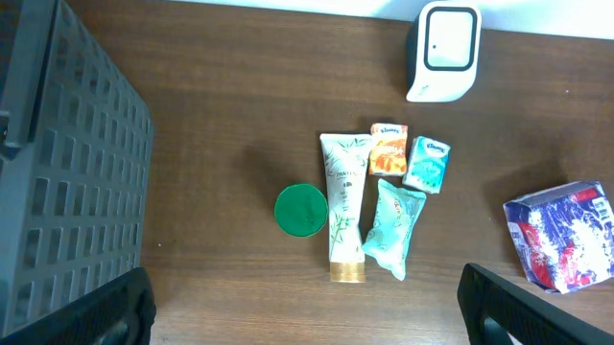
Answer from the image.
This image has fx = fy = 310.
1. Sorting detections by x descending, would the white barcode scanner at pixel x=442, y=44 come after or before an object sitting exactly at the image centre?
Before
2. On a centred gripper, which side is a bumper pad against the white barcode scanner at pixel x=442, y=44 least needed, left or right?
Left
